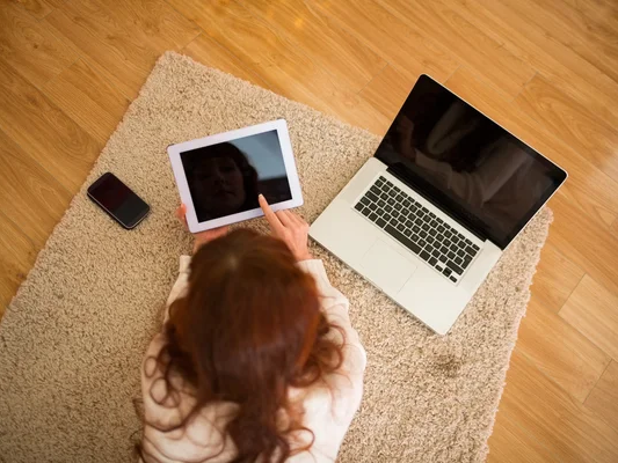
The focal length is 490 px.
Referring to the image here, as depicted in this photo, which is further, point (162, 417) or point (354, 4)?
point (354, 4)

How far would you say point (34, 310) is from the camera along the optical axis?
45.7 inches

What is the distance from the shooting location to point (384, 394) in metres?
1.16

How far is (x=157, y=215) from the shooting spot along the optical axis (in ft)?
4.02

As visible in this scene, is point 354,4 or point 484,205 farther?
point 354,4

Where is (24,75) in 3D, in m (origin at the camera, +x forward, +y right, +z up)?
(1.32, -0.76, 0.42)

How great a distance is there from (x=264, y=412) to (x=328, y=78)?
940 mm

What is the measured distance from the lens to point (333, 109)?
52.3 inches

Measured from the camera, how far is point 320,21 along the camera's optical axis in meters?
1.39

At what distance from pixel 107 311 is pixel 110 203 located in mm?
266

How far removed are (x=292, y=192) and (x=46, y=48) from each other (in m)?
0.83

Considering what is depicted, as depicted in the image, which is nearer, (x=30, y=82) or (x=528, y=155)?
(x=528, y=155)

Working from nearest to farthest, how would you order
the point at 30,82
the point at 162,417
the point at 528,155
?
the point at 162,417 → the point at 528,155 → the point at 30,82

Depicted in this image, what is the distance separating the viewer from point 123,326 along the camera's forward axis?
3.82 ft

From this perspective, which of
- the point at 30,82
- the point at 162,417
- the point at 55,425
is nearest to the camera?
the point at 162,417

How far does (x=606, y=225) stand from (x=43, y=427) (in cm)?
147

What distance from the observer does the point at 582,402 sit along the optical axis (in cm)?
118

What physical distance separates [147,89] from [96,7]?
0.30 m

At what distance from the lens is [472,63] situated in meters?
1.38

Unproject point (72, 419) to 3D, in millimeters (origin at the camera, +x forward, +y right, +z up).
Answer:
(1118, -538, -428)

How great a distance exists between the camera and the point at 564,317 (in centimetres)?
123

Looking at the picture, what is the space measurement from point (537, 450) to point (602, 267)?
485mm

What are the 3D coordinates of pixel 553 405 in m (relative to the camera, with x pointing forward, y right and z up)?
(1.18, 0.59, -0.42)
